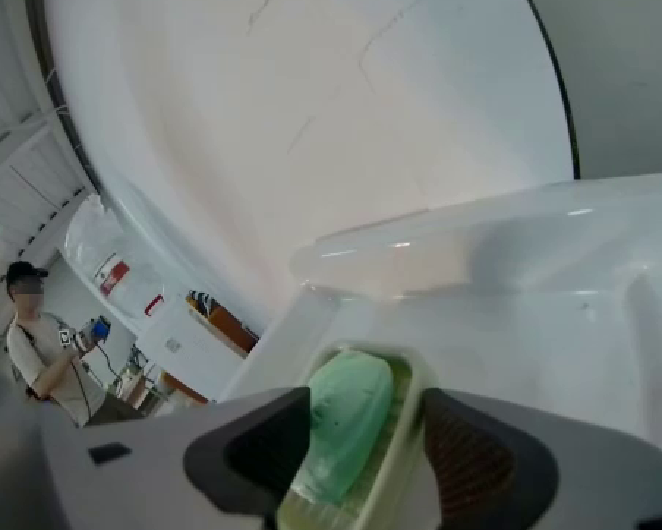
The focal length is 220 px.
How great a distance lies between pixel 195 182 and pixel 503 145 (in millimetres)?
433

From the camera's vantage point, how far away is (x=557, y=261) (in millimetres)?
83

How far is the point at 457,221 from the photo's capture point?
0.127m

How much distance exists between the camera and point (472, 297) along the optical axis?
0.401 ft

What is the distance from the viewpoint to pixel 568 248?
0.255ft

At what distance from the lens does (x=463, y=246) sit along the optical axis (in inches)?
4.86

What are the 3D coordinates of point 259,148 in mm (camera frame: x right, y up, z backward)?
(-74, 117, -212)

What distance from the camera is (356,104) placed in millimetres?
130

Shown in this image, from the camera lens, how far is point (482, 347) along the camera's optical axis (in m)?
0.097

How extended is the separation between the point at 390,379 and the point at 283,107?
0.209m

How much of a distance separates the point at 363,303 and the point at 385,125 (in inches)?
5.53

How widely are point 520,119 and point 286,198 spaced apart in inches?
8.66

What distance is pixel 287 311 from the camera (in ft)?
0.735

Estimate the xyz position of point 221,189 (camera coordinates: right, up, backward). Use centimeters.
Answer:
(-16.5, 11.3, -31.8)

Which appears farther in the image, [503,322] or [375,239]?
[375,239]

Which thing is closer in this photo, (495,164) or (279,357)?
(495,164)

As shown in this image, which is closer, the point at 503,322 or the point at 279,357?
the point at 503,322

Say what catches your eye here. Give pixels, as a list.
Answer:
- person [35, 333]
